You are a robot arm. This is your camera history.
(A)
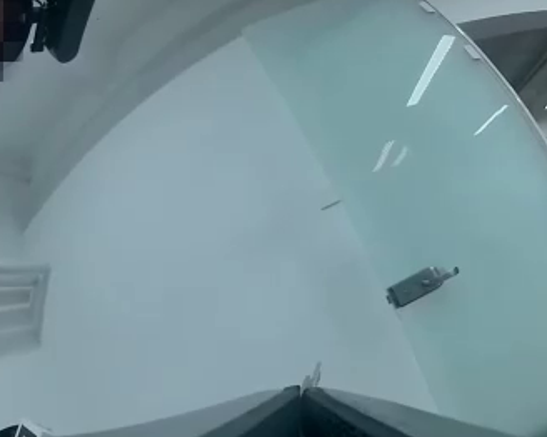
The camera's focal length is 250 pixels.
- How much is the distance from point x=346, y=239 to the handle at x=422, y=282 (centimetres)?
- ~29.0 cm
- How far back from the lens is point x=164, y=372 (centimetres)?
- ~96.6 cm
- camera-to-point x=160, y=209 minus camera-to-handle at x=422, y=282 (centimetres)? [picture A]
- ~48.1 cm
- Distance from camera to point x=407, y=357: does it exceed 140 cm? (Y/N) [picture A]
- N
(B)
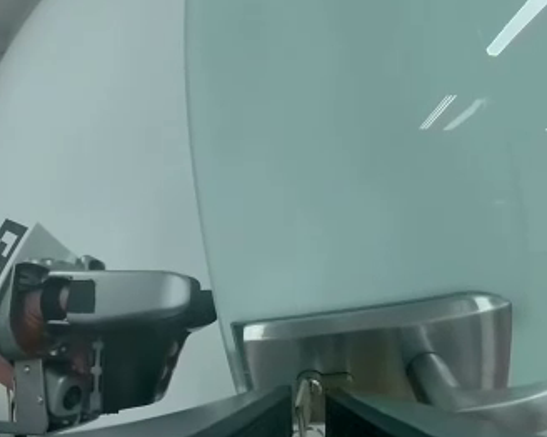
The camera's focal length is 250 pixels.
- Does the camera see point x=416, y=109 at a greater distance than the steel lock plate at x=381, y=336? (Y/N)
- Y
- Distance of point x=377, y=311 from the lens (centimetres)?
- ~12.4 cm
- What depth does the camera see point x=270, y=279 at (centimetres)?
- ~15.1 cm
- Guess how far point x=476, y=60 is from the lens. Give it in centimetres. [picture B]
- ~12.7 cm
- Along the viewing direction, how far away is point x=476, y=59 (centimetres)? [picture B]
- ~12.7 cm
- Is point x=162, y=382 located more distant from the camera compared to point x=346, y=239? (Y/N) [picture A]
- Y
